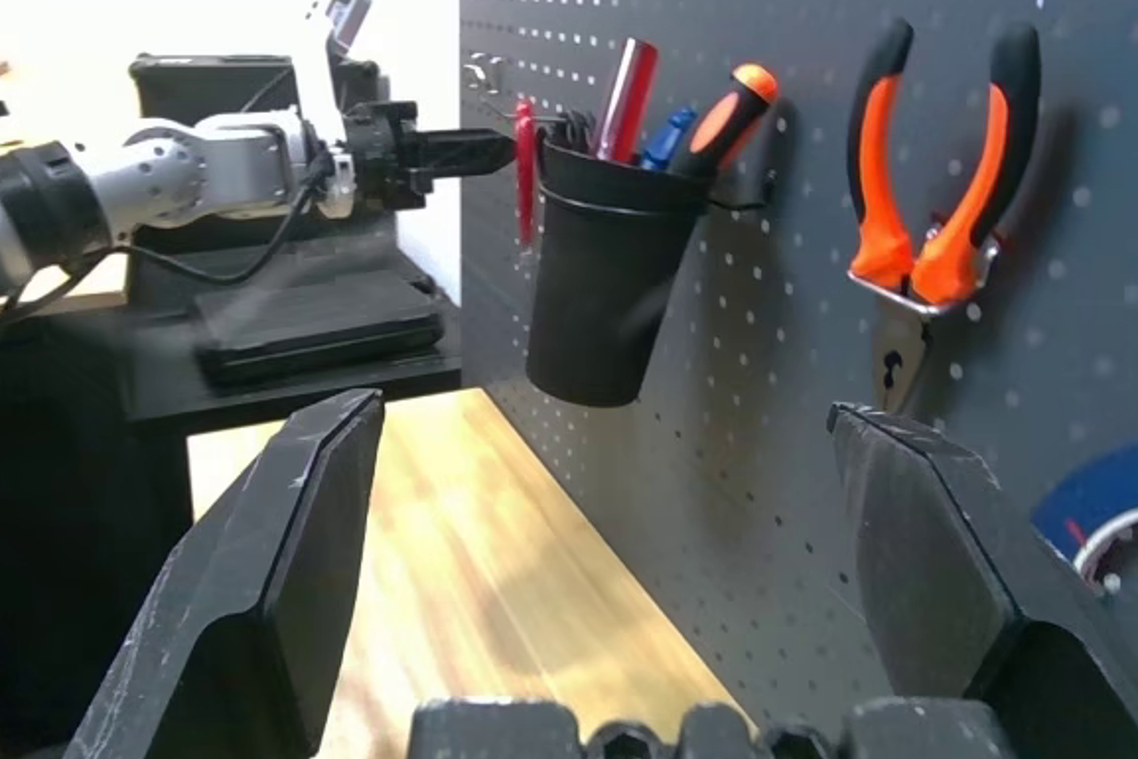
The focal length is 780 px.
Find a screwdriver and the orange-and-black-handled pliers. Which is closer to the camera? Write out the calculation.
Screwdriver: pixel (728, 123), depth ≈ 35.3 cm
Orange-and-black-handled pliers: pixel (943, 276), depth ≈ 27.7 cm
Comparison: 27.7 < 35.3
Answer: orange-and-black-handled pliers
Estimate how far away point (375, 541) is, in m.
0.598
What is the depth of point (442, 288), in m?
1.360
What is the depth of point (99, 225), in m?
0.427
